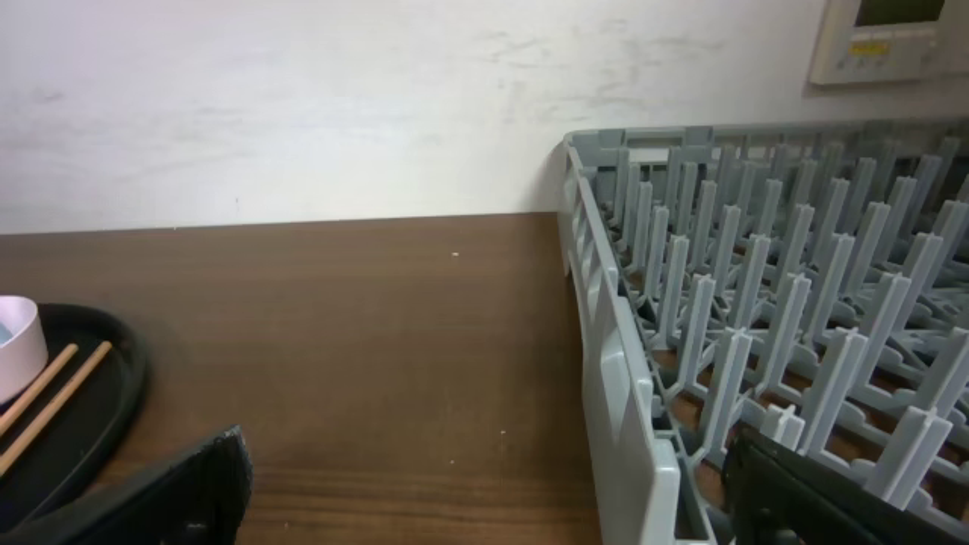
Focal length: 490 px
fingertip line-up move for the round black tray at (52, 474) (cm; use signs: + is right and down) = (-26.3, 16.7)
end effector to the round black tray axial (cm) = 14.6
